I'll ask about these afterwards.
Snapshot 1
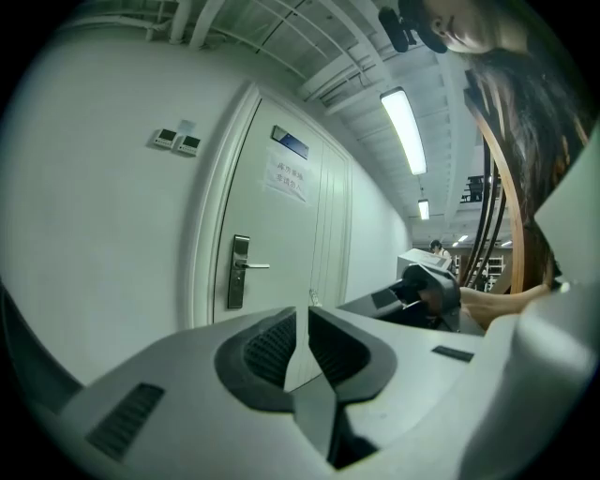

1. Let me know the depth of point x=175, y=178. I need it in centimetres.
42.3 cm.
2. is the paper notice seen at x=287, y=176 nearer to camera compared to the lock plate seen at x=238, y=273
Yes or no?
No.
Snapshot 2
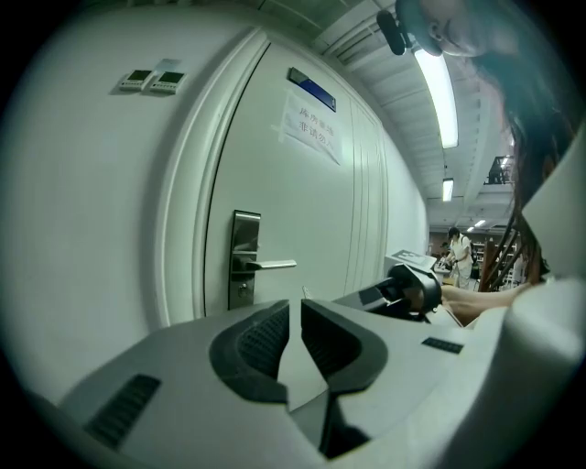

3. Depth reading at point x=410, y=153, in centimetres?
172.0 cm.
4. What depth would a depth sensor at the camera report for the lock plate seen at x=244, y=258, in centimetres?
34.1 cm.
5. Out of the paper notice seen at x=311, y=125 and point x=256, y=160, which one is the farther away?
The paper notice seen at x=311, y=125.
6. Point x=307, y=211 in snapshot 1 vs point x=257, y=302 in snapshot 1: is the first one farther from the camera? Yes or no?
Yes.
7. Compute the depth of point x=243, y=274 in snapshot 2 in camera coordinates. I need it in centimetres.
34.1 cm.
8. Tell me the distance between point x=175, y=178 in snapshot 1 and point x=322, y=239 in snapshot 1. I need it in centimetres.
89.2 cm.
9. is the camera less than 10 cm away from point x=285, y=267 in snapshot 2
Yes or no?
No.
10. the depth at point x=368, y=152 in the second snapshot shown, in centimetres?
74.0 cm.
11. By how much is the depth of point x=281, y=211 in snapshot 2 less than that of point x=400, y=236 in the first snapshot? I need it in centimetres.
258.5 cm.
